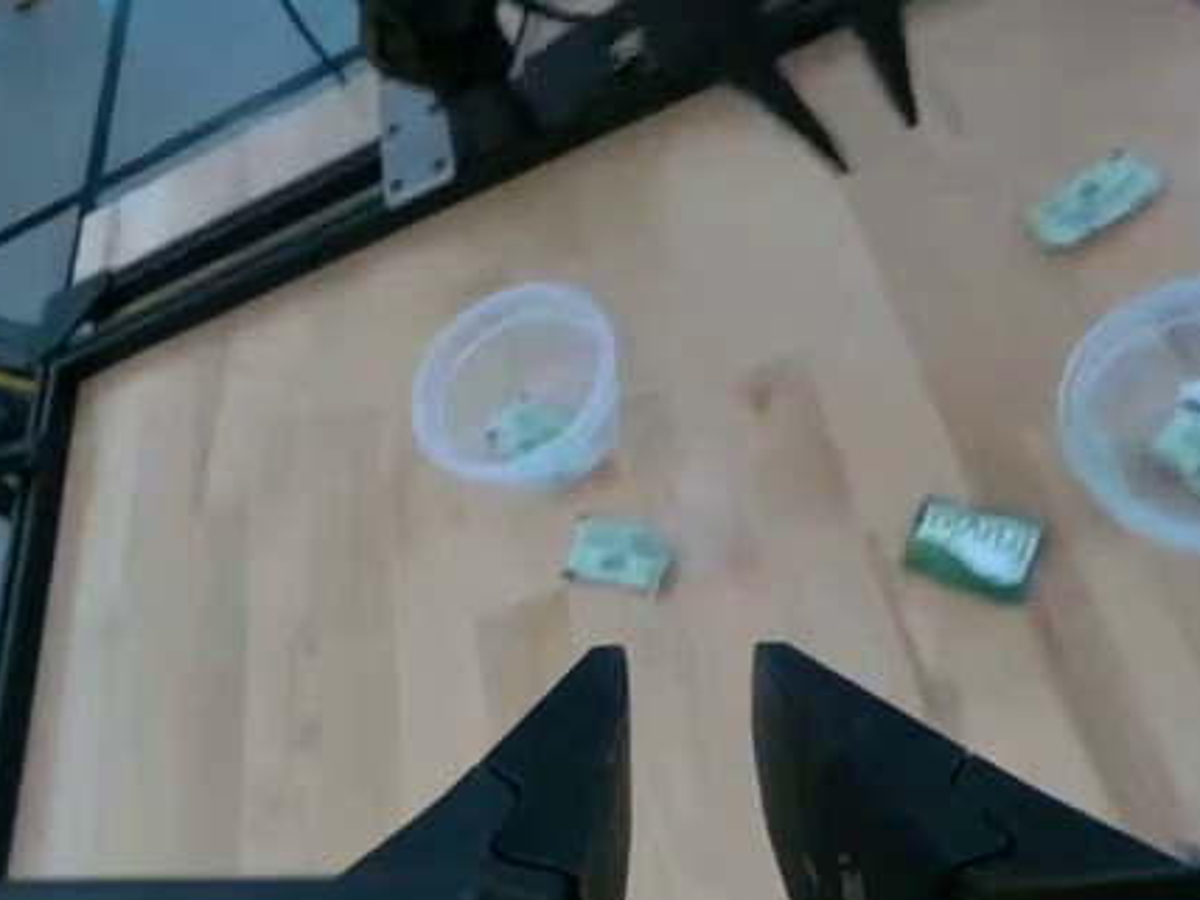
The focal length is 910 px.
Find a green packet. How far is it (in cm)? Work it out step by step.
Pixel: (974, 548)
Endpoints: (909, 533), (1034, 565)
Size in pixels = √((1034 − 909)² + (565 − 533)²) = 129 px
True size ≈ 4.9 cm
Distance = focal length × true size / size in pixels = 910 × 4.9 / 129 = 34.6 cm
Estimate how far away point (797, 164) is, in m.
0.49
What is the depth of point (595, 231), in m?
0.53
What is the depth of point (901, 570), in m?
0.38
